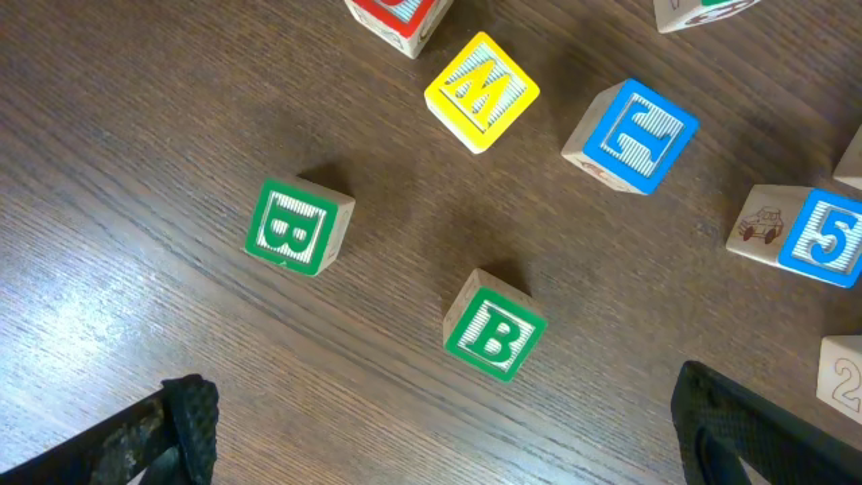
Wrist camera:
**Must the jaws be moved left so they line up with the blue block at (822, 251)?**
no

**The pale block at (839, 376): nearer than 8.4 cm to the end effector's fingertips?**
no

